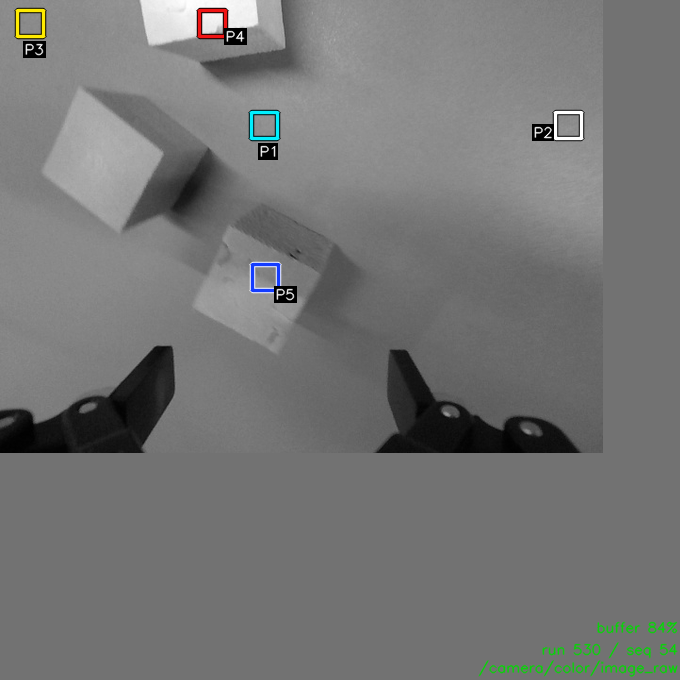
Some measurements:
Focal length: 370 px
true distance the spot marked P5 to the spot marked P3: 24cm
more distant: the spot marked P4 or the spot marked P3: The spot marked P3
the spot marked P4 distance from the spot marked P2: 21cm
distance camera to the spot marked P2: 21cm
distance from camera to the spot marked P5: 21cm
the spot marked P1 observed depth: 24cm
